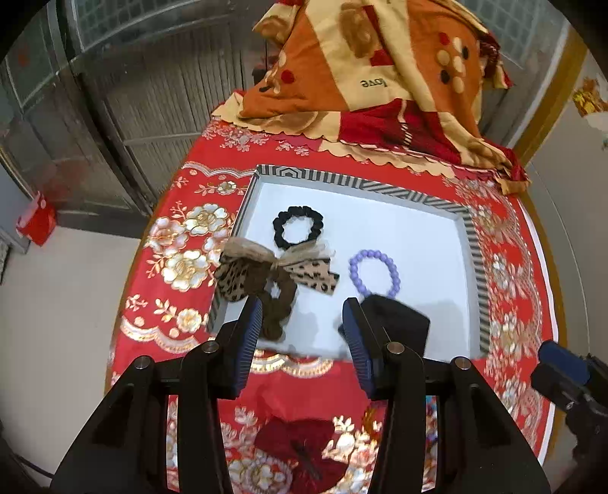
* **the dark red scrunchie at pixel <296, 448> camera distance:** 6.7in
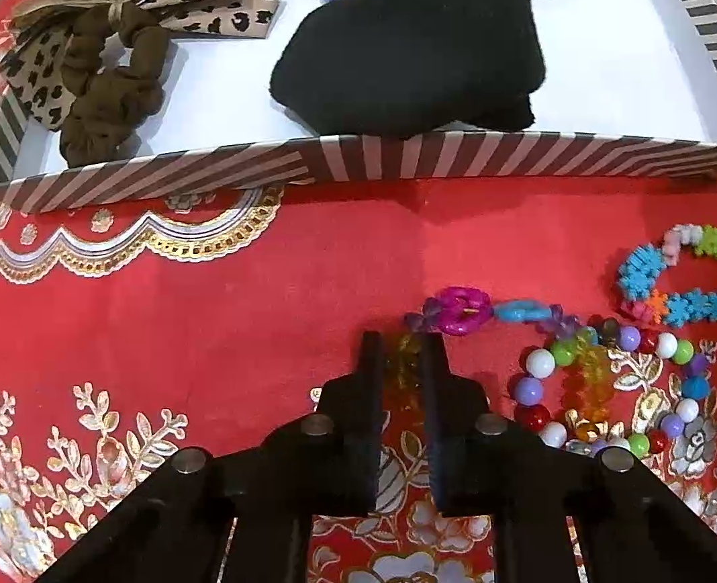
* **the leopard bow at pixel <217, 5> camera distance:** 5.6in
